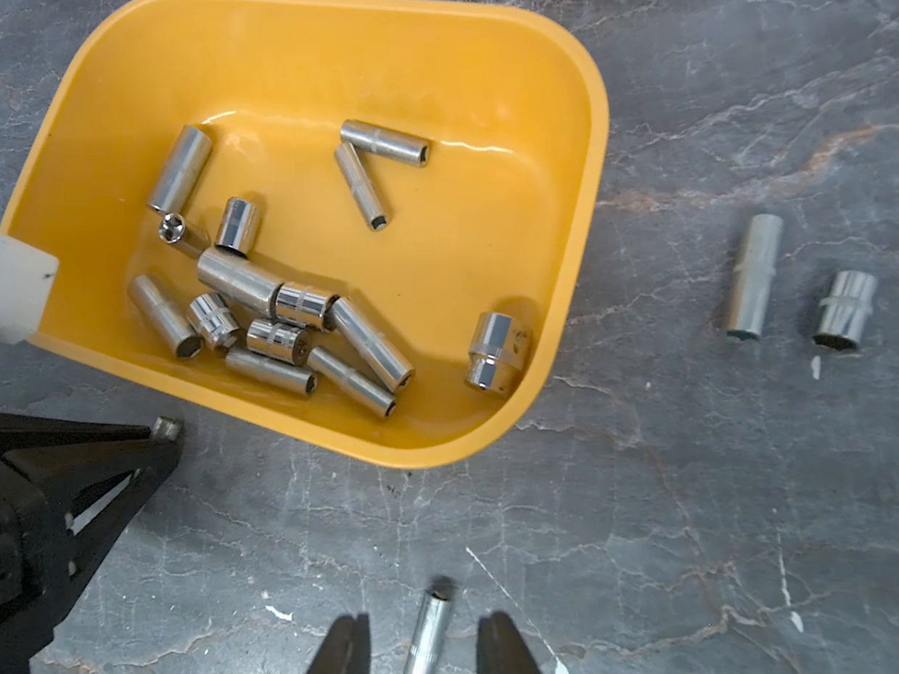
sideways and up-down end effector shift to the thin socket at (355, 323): Left: 3.2 centimeters, up: 0.3 centimeters
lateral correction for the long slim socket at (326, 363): Left: 4.5 centimeters
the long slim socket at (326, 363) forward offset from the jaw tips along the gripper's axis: 13.8 centimeters
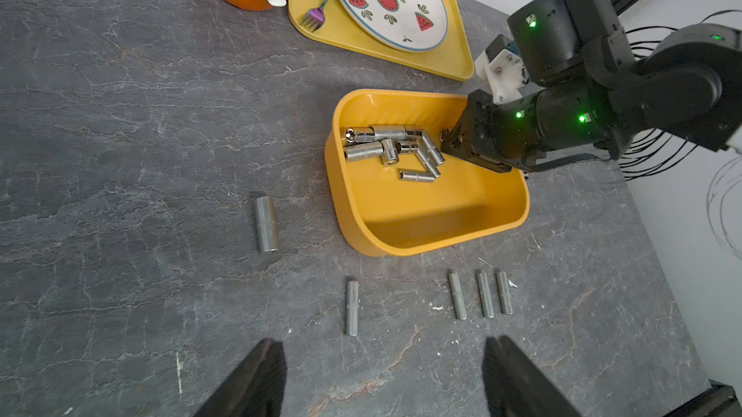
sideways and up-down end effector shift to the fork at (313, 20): Left: 9.0 centimeters, up: 5.6 centimeters
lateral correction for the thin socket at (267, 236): Left: 10.2 centimeters
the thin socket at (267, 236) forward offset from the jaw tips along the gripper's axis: 17.1 centimeters
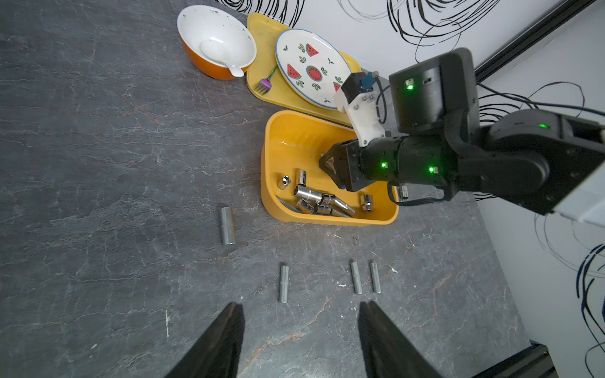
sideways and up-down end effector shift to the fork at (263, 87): Left: 7.0 centimeters, up: 7.2 centimeters
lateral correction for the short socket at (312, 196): Right: 2.0 centimeters
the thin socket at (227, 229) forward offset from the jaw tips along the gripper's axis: 16.7 centimeters
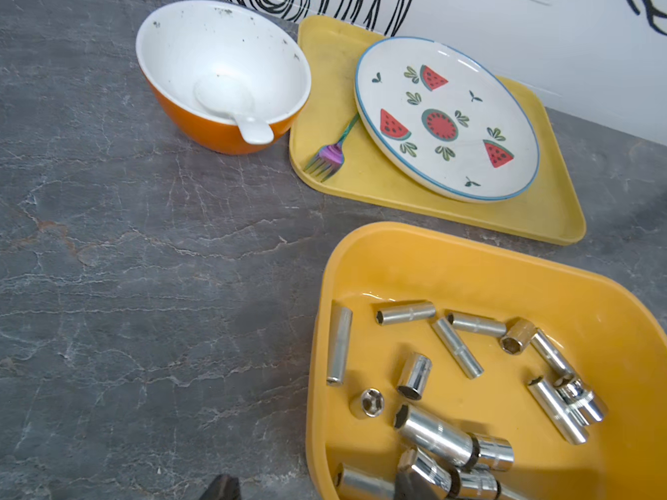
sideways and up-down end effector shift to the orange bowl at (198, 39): Left: 9.1 centimeters, up: 13.8 centimeters
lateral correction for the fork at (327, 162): Right: 1.0 centimeters
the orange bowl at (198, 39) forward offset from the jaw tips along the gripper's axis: 25.1 centimeters
